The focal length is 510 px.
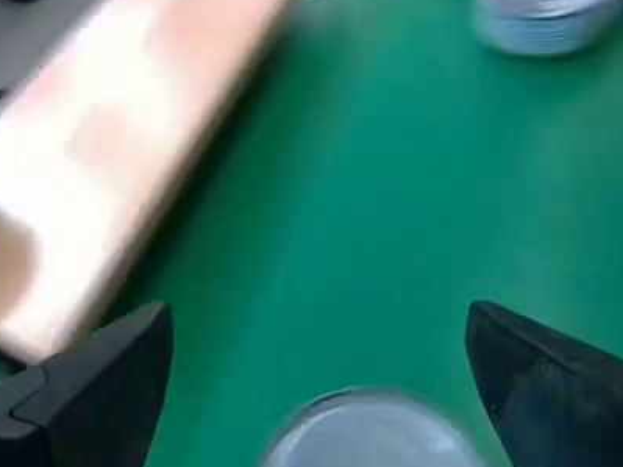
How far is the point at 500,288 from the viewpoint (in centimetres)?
24.7

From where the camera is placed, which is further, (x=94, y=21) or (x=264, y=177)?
(x=94, y=21)

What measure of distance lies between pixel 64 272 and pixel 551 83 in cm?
30.7

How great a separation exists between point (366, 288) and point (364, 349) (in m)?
0.034

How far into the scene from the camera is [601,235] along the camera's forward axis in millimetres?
251

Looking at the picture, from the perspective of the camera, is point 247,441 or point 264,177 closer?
point 247,441

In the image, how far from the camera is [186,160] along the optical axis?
0.300 meters

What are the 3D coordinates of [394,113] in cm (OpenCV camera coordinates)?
(5.4, -7.9, 33.7)

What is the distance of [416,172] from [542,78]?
10.4 centimetres

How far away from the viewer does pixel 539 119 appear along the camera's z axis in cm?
30.4

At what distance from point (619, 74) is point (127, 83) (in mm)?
320

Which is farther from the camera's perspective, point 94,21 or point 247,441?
point 94,21

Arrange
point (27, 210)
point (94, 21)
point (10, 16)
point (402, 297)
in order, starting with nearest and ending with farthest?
point (402, 297) < point (27, 210) < point (94, 21) < point (10, 16)

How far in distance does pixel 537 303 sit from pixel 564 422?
6.83 inches

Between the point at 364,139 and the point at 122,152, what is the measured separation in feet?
0.506

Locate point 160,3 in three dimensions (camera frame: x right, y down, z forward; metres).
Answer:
(-0.129, -0.195, 0.423)

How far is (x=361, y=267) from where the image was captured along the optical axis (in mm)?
272

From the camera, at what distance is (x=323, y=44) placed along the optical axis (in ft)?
1.321

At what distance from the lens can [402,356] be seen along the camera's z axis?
237 mm

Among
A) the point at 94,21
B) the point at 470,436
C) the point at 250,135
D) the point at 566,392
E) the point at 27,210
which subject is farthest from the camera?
the point at 94,21

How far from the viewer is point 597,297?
23.3 cm

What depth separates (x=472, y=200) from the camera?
0.281 metres

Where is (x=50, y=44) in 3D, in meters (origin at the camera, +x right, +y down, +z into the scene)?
(-1.338, -0.970, 2.507)
